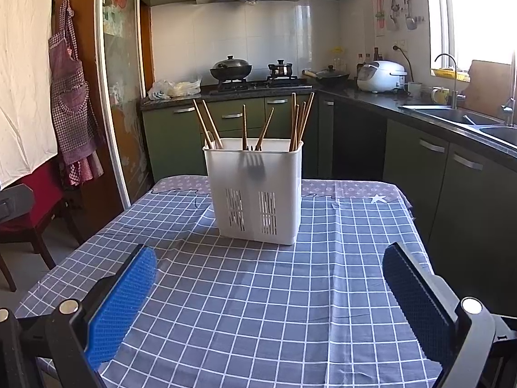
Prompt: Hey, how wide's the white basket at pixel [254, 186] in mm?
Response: 137 millimetres

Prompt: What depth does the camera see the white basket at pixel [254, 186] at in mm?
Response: 398 millimetres

